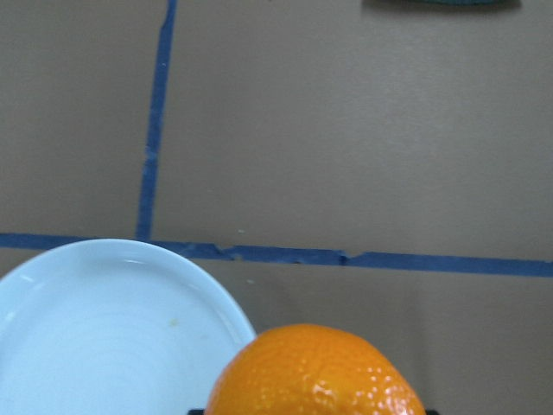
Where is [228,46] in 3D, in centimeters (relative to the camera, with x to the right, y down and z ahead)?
(-3.5, -11.5, 28.7)

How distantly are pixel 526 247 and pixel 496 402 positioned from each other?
0.09 meters

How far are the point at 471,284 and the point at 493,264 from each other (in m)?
0.02

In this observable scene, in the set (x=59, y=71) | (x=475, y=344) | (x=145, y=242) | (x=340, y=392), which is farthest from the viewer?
(x=59, y=71)

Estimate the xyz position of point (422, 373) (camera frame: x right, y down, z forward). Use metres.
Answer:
(0.083, 0.096, 0.229)

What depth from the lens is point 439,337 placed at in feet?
0.77

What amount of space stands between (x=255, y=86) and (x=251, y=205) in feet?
0.28

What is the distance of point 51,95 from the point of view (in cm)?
28.5

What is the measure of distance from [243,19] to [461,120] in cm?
17.0

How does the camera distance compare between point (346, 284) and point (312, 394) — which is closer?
point (312, 394)

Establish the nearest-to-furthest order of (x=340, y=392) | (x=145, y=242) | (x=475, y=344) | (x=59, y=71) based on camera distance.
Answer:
1. (x=340, y=392)
2. (x=475, y=344)
3. (x=145, y=242)
4. (x=59, y=71)

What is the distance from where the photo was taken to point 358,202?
25.5 cm

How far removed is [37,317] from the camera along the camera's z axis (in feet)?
0.80

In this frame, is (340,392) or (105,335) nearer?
(340,392)

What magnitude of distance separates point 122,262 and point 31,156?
0.345 feet

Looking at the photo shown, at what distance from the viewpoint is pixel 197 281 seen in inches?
9.43

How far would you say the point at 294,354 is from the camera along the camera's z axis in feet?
0.48

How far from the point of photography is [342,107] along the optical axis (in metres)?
0.27

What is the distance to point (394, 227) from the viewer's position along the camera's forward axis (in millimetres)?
250

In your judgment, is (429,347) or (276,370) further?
(429,347)

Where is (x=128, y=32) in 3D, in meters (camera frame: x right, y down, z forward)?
(-0.110, -0.128, 0.294)

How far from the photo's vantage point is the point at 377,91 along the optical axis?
273 millimetres

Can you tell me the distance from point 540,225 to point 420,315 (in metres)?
0.09
